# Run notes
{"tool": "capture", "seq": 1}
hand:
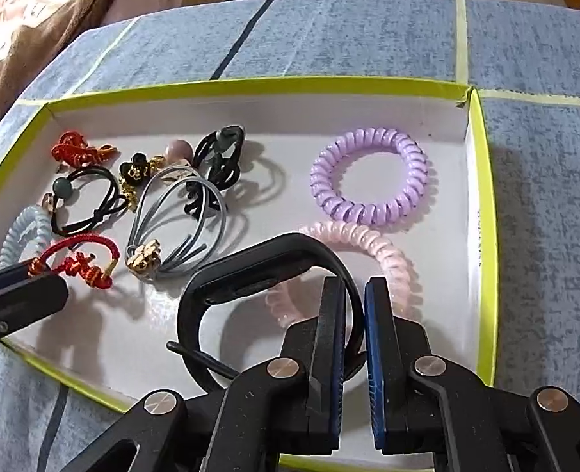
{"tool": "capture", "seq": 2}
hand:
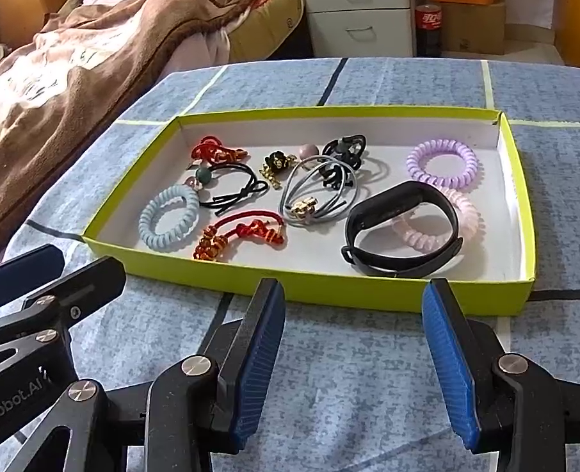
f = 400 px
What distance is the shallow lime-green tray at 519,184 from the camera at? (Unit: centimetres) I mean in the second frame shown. 19.8
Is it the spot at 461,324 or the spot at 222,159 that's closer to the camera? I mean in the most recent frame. spot at 461,324
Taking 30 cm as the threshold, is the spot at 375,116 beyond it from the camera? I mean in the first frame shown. No
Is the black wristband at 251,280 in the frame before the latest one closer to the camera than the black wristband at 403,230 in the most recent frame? Yes
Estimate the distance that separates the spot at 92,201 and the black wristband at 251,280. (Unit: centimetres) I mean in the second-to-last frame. 13.2
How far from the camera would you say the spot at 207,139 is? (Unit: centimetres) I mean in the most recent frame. 31.4
